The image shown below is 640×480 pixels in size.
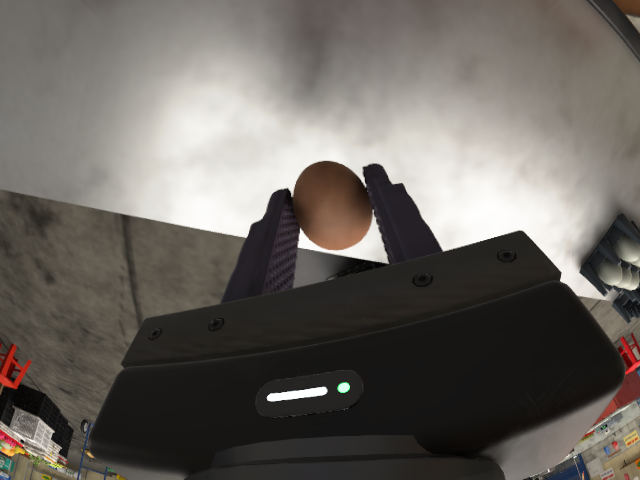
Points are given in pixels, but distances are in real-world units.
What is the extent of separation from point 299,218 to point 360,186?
0.117 feet

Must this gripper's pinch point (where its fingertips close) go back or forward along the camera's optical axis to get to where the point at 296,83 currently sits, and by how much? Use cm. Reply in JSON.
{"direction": "forward", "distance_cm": 4.1}

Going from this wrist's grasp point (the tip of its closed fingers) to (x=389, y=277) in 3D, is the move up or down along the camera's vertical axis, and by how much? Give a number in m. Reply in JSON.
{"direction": "down", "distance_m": 0.034}

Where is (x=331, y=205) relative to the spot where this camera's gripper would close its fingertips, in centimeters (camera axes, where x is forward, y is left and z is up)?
(-3.1, 0.1, -0.9)

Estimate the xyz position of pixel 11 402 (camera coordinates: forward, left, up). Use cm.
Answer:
(211.4, 354.1, -186.5)

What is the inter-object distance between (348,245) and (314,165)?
0.156 ft

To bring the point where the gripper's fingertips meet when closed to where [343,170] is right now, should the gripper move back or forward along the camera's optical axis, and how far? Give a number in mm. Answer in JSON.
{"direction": "back", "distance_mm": 27}

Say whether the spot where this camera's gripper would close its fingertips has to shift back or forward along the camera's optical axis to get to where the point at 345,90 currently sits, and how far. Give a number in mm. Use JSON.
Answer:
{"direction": "forward", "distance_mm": 47}

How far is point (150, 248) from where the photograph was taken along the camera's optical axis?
1.300m

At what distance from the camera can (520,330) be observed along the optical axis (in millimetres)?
47

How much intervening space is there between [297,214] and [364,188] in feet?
0.124

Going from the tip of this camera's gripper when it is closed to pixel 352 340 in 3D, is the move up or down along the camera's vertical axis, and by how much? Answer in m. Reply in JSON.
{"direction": "down", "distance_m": 0.045}

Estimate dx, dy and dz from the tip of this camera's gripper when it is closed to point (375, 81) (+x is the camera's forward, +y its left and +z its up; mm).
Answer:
(43, -37, 97)

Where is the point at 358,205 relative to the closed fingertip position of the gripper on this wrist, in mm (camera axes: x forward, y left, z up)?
(-24, -13, -9)

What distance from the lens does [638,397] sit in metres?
2.488

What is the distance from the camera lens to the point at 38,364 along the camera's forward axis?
2007 millimetres

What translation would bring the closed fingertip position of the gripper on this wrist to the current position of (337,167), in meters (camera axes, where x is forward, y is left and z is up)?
(-0.028, -0.003, 0.010)

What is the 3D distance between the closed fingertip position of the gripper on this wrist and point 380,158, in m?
0.107

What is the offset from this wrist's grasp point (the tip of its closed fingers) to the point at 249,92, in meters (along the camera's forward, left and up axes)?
(0.042, 0.060, 0.088)

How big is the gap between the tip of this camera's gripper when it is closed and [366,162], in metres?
0.102
